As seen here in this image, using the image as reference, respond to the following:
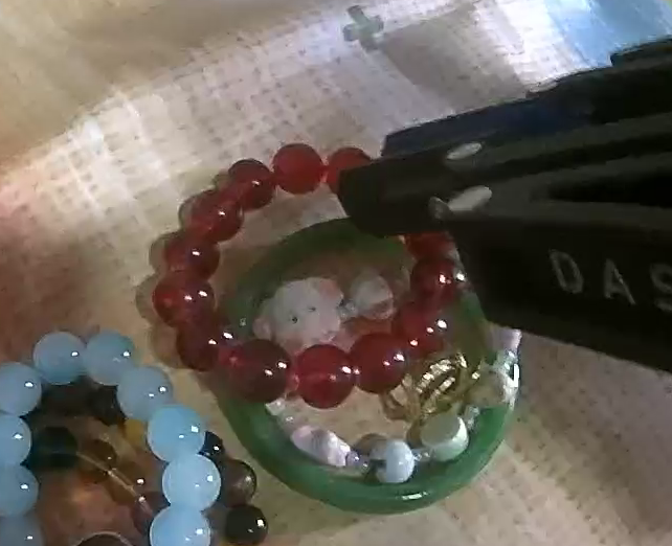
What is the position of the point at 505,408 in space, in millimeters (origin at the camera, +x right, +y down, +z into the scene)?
(42, 30, 150)

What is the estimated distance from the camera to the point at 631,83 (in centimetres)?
12.5

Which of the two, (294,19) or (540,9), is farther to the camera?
(540,9)

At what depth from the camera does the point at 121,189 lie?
155mm

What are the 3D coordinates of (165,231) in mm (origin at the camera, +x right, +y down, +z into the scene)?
(-42, -11, 157)

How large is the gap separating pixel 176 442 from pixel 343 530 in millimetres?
43

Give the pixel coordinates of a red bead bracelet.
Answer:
[239,299]

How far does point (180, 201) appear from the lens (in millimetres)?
161

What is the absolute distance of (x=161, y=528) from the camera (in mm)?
112

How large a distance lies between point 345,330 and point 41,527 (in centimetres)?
8.5

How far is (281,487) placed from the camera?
5.36 inches

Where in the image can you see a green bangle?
(360, 492)

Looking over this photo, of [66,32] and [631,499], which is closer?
[631,499]

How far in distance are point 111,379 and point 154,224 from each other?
0.045m

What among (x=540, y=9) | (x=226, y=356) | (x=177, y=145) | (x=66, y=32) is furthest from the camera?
(x=540, y=9)

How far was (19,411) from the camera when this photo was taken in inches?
4.78

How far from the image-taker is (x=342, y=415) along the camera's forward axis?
146 mm

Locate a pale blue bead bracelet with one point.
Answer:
[92,467]

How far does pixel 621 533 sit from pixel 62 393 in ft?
0.471

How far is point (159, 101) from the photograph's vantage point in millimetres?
164
